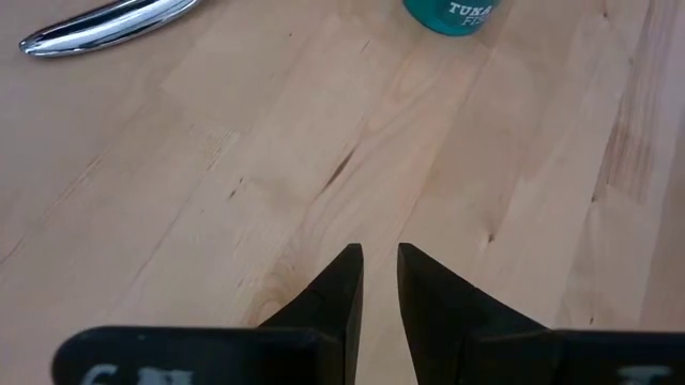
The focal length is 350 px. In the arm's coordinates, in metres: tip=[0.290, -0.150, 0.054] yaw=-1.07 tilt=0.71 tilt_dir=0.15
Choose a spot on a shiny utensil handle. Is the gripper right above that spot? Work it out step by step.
Shiny utensil handle: pixel (101, 28)
Going straight down, the gripper lands at: (333, 272)
Offset right in the image ≈ -0.117 m
Offset up in the image ≈ 0.112 m
Image right, in the arm's axes = (cos(yaw), sin(yaw)) = (cos(-1.07), sin(-1.07)) = (0.480, -0.877)
Image up, in the arm's axes = (-sin(yaw), cos(yaw)) = (0.877, 0.480)
Move = offset right × image right + offset up × image up = -0.117 × (0.480, -0.877) + 0.112 × (0.877, 0.480) = (0.042, 0.156) m
New position = tip + move = (0.290, -0.150) + (0.042, 0.156) = (0.332, 0.006) m
Distance to move = √(0.042² + 0.156²) = 0.162 m
Lined up (within 0.02 m)? 0.162 ≥ 0.02, so no
